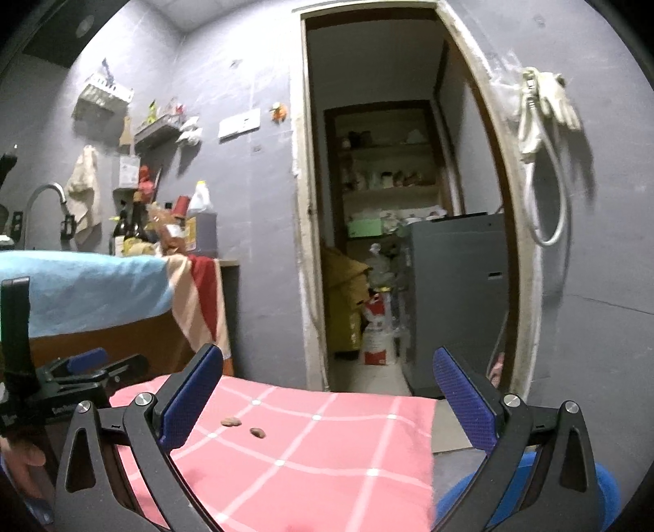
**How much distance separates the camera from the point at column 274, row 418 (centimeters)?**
31.1 centimeters

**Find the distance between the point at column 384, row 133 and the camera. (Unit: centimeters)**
189.5 centimeters

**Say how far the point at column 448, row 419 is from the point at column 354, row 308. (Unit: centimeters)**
94.7 centimeters

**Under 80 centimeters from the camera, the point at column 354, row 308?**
no

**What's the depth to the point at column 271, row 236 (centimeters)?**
76.4 centimeters

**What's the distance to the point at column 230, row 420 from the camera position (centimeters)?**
28.8 centimeters

